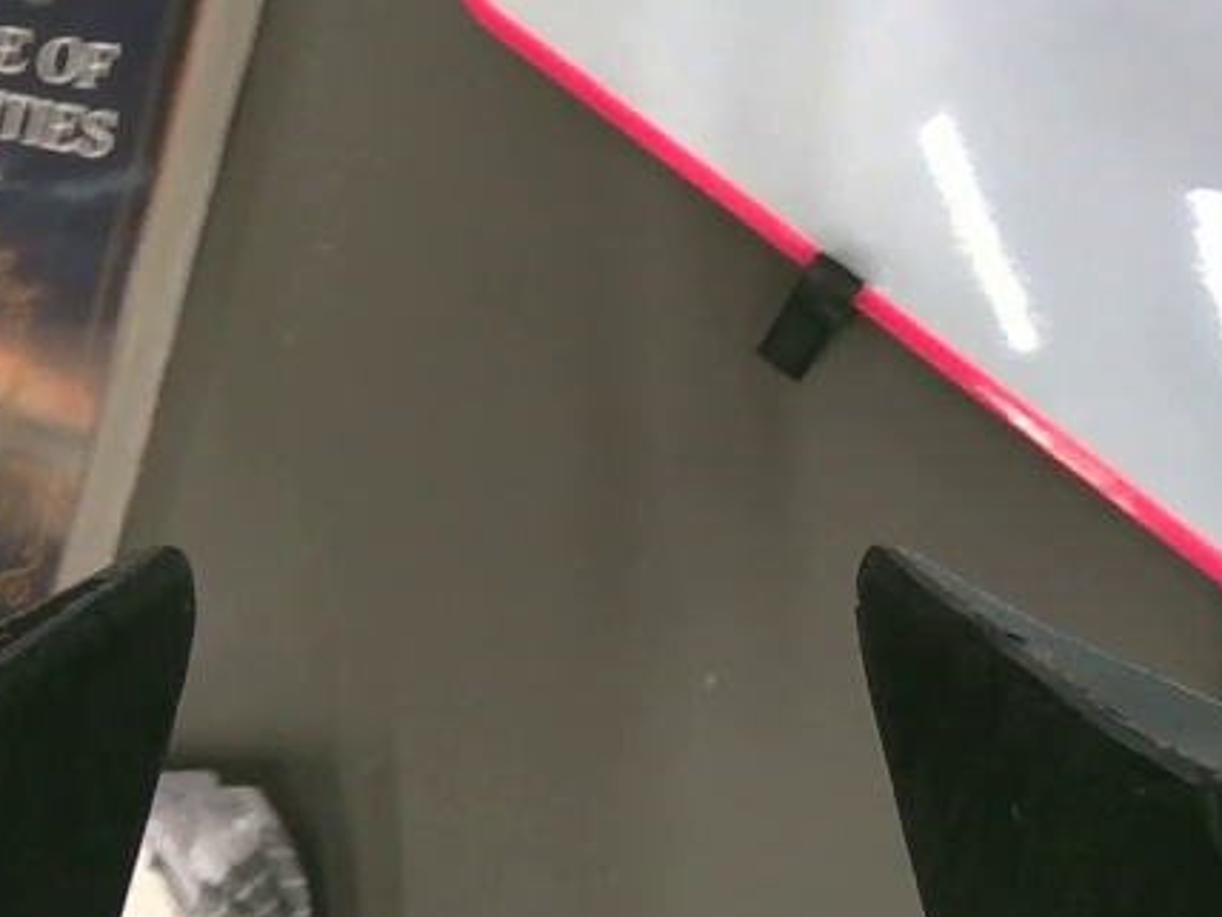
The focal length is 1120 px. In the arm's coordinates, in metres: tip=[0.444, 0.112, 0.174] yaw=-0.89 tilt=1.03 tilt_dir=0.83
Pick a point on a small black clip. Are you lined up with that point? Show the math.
Small black clip: at (820, 307)
Spot straight below the gripper: (662, 571)
Offset right in the image ≈ 0.041 m
Offset up in the image ≈ 0.059 m
Image right, in the arm's axes = (cos(yaw), sin(yaw)) = (cos(-0.89), sin(-0.89)) = (0.629, -0.777)
Image up, in the arm's axes = (-sin(yaw), cos(yaw)) = (0.777, 0.629)
Move = offset right × image right + offset up × image up = 0.041 × (0.629, -0.777) + 0.059 × (0.777, 0.629) = (0.072, 0.005) m
New position = tip + move = (0.444, 0.112) + (0.072, 0.005) = (0.516, 0.117) m
Length of the move = √(0.072² + 0.005²) = 0.072 m
Lined up (within 0.02 m)? 0.072 ≥ 0.02, so no
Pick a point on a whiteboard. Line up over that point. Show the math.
Whiteboard: at (1060, 24)
Spot straight below the gripper: (662, 571)
Offset right in the image ≈ 0.088 m
Offset up in the image ≈ 0.105 m
Image right, in the arm's axes = (cos(yaw), sin(yaw)) = (cos(-0.89), sin(-0.89)) = (0.629, -0.777)
Image up, in the arm's axes = (-sin(yaw), cos(yaw)) = (0.777, 0.629)
Move = offset right × image right + offset up × image up = 0.088 × (0.629, -0.777) + 0.105 × (0.777, 0.629) = (0.137, -0.002) m
New position = tip + move = (0.444, 0.112) + (0.137, -0.002) = (0.581, 0.110) m
Length of the move = √(0.137² + (-0.002)²) = 0.137 m
Already lined up (within 0.02 m)? 0.137 ≥ 0.02, so no
